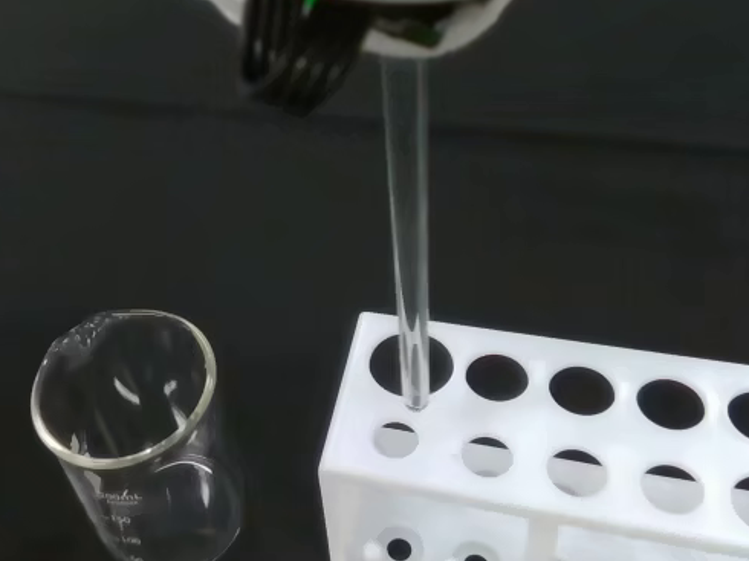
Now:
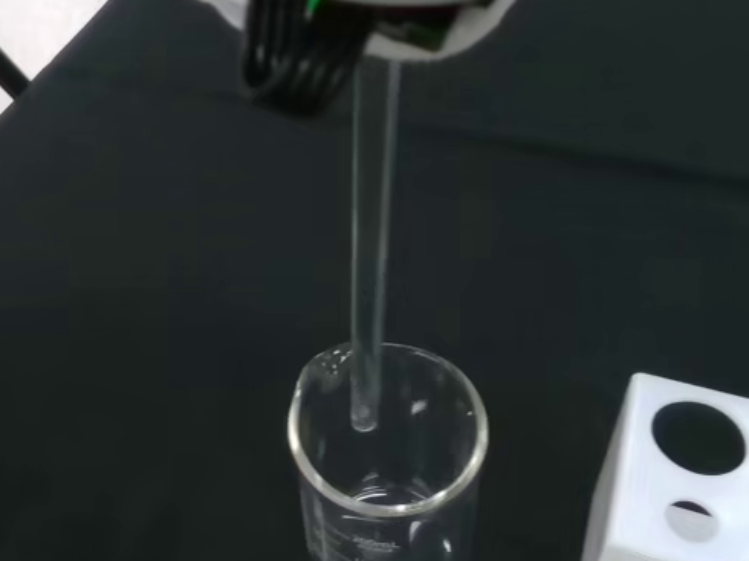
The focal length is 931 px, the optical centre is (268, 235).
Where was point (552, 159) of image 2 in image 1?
[347, 129]
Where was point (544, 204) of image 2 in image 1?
[338, 171]
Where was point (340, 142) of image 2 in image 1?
[151, 133]
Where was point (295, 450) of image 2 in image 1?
[37, 425]
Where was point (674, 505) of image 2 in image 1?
[384, 427]
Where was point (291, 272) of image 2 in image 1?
[99, 261]
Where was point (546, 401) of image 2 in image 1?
[329, 354]
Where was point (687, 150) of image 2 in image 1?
[469, 108]
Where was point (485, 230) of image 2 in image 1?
[283, 201]
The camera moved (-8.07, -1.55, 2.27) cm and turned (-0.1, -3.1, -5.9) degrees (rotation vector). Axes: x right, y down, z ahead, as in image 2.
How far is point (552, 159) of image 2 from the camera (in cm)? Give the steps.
In image 1: (347, 129)
Lens distortion: small
Corrected for the turn = (347, 129) rotated by (0.1, 3.1, 5.9) degrees = (409, 138)
Disparity in x = 409 - 552 = -143 px
Pixels from centre = 409 - 268 = 141 px
Depth = (focal length × move right - pixels from centre × move ahead) / disparity = (931 × (-8.07) - 141 × 2.27) / (-143) = (-7513.17 - 320.07) / (-143) = -7833.24 / (-143) = 54.8 cm
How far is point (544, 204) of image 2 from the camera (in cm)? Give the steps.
In image 1: (338, 171)
Lens distortion: small
Corrected for the turn = (338, 171) rotated by (0.1, 3.1, 5.9) degrees = (395, 179)
Disparity in x = 395 - 544 = -149 px
Pixels from centre = 395 - 268 = 127 px
Depth = (focal length × move right - pixels from centre × move ahead) / disparity = (931 × (-8.07) - 127 × 2.27) / (-149) = (-7513.17 - 288.29) / (-149) = -7801.46 / (-149) = 52.4 cm
